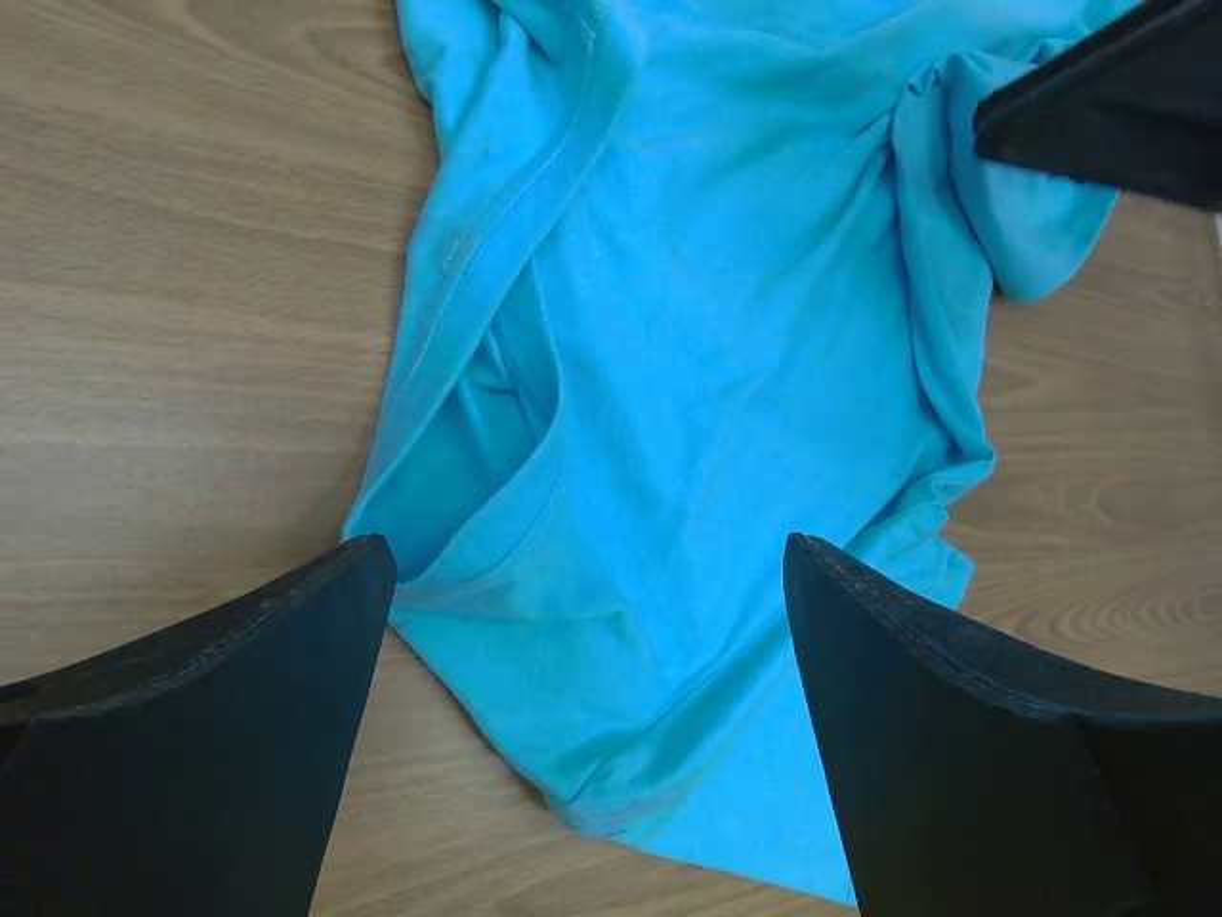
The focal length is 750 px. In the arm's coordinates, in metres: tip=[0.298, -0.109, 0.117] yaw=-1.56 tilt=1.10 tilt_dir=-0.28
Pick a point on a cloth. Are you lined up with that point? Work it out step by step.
Cloth: pixel (715, 243)
Going straight down, the gripper lands at: (477, 556)
Error right in the picture: about 0.106 m
Error up in the picture: about 0.126 m
Picture right, in the arm's axes = (cos(yaw), sin(yaw)) = (cos(-1.56), sin(-1.56)) = (0.011, -1.000)
Picture up, in the arm's axes = (-sin(yaw), cos(yaw)) = (1.000, 0.011)
Move = error right * picture right + error up * picture up = 0.106 * (0.011, -1.000) + 0.126 * (1.000, 0.011) = (0.127, -0.105) m
Target = tip + move = (0.298, -0.109) + (0.127, -0.105) = (0.425, -0.214) m
Length of the move = sqrt(0.127^2 + (-0.105)^2) = 0.165 m
Lined up (within 0.02 m)? 0.165 >= 0.02, so no
